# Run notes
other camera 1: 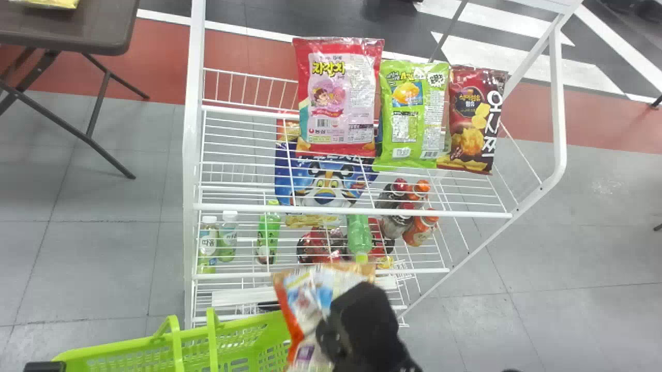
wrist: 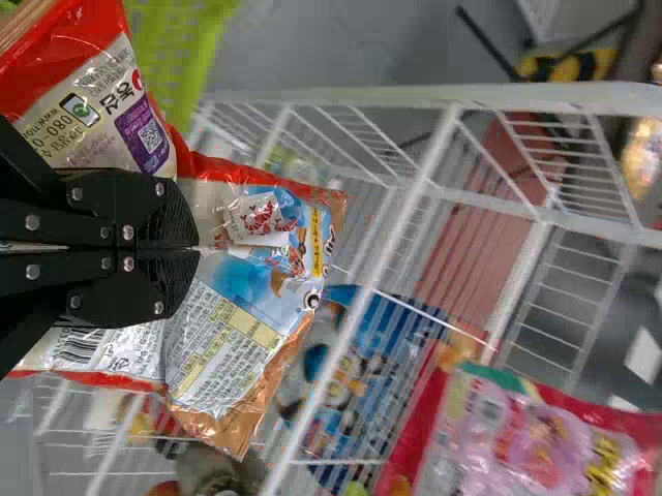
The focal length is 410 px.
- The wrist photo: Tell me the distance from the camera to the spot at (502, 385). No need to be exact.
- Estimated at 410 mm.
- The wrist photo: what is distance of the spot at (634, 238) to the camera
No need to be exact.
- 438 mm from the camera.
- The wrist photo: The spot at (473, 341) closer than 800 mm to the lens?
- yes
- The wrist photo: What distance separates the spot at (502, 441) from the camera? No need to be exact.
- Estimated at 386 mm.
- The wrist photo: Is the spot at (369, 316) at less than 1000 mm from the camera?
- yes
